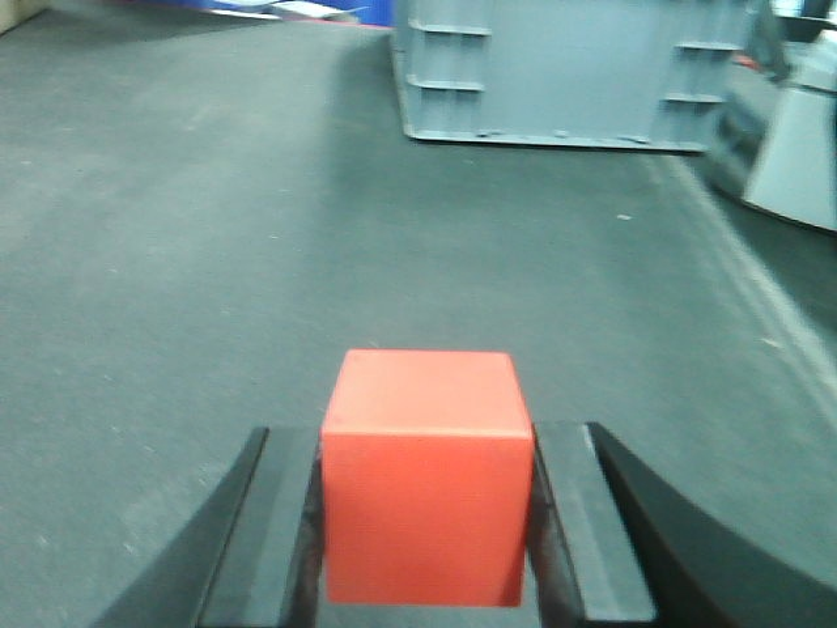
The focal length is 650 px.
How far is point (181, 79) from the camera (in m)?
0.930
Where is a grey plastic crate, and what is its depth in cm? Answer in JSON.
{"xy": [563, 72], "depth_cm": 74.9}
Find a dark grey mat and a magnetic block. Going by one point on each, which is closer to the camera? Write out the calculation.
Dark grey mat: pixel (196, 262), depth: about 54.9 cm
Magnetic block: pixel (427, 478), depth: about 10.1 cm
Comparison: 10.1 < 54.9
Answer: magnetic block
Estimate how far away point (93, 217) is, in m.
0.595
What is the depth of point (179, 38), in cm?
109.3
